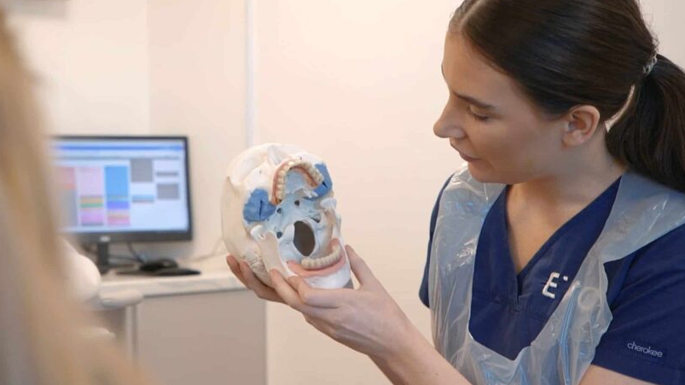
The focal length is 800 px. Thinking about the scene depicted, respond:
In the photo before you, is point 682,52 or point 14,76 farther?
point 682,52

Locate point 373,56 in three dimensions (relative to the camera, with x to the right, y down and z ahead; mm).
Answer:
(99, -441, 2599)

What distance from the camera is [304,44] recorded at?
9.29 feet

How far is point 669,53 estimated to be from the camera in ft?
6.26

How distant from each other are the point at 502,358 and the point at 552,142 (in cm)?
38

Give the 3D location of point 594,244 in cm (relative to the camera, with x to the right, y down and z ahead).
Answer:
(43, 9, 140)

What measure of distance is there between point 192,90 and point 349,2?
2.85 ft

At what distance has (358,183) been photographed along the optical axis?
2.71m

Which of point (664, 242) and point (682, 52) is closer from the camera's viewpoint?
point (664, 242)

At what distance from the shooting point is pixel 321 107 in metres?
2.81

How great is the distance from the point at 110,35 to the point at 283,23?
842 mm

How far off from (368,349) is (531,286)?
0.32 metres

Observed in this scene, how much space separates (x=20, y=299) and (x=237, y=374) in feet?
8.69

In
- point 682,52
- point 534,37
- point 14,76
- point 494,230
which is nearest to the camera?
point 14,76

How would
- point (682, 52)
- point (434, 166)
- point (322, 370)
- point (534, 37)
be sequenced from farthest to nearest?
point (322, 370)
point (434, 166)
point (682, 52)
point (534, 37)

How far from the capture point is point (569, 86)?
129 centimetres

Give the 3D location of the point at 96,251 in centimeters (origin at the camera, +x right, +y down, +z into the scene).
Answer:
(-97, 23, 312)

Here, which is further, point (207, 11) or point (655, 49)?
point (207, 11)

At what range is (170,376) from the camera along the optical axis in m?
2.88

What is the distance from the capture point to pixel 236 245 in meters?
1.62

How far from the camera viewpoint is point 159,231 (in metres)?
3.13

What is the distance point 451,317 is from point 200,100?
1.92 m

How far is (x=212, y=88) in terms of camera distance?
3.14 metres
